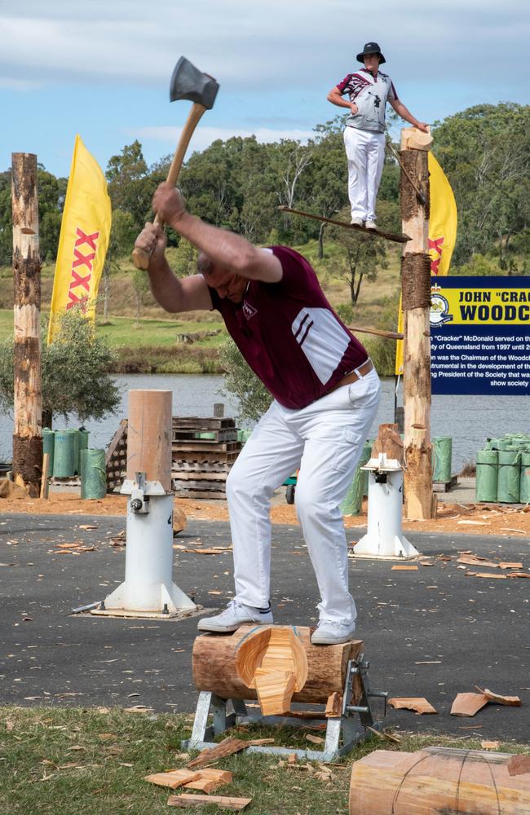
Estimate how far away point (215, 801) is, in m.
4.16
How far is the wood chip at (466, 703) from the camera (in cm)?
563.7
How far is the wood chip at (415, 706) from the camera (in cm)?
562.1
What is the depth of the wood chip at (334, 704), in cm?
480.1
